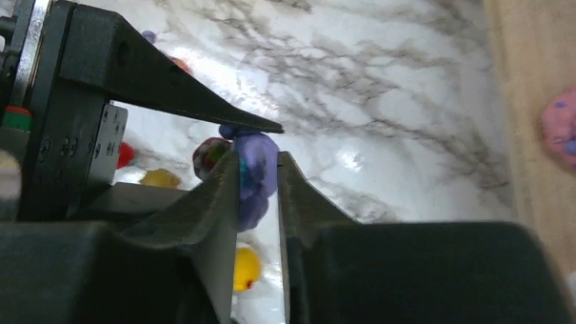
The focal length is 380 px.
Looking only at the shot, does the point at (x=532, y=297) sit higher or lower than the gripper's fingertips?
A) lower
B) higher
A)
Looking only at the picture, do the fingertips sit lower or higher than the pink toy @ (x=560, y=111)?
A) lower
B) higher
A)
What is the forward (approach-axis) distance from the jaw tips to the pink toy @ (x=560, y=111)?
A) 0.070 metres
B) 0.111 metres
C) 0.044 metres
A)
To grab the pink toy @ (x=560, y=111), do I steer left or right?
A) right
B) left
A)
